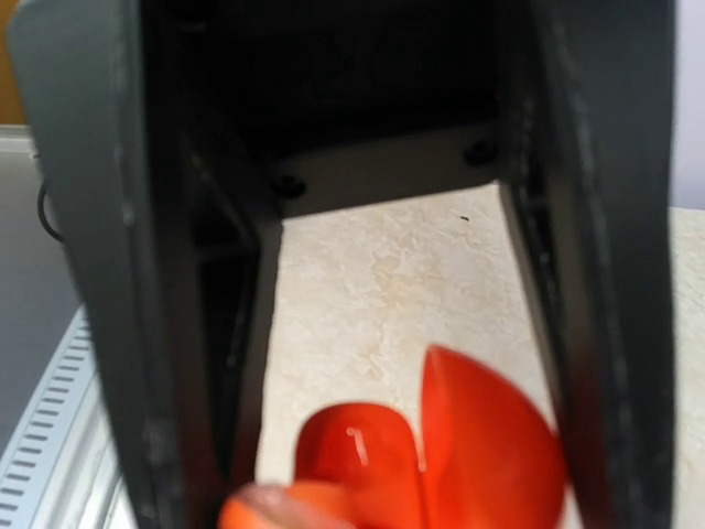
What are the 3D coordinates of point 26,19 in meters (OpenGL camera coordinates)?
(-0.041, 0.032, -0.063)

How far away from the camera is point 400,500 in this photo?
0.251ft

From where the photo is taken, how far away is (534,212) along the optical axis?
3.60 inches

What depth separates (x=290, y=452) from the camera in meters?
0.368

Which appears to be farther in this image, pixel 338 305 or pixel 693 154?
pixel 693 154

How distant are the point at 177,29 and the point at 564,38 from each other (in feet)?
0.170

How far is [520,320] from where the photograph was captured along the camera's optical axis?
19.51 inches

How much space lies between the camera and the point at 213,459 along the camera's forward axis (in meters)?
0.067

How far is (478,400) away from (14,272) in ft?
1.702

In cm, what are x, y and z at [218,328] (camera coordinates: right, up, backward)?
(-2.1, -1.0, -8.9)

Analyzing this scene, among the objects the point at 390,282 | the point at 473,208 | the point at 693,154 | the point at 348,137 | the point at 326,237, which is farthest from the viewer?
the point at 693,154

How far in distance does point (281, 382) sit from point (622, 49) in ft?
1.269

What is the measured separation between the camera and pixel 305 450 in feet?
0.298

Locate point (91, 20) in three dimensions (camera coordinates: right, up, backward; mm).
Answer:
(-31, 29, -61)

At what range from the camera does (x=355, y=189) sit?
0.381 feet

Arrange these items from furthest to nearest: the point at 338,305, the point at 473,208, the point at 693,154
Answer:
the point at 693,154 → the point at 473,208 → the point at 338,305

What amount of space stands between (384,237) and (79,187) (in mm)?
528

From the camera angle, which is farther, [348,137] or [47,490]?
[47,490]

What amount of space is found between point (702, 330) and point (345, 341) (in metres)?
0.359

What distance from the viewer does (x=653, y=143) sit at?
0.169 feet

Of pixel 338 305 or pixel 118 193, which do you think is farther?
pixel 338 305

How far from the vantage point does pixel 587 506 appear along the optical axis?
0.204 ft

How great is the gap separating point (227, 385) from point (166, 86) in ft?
0.140
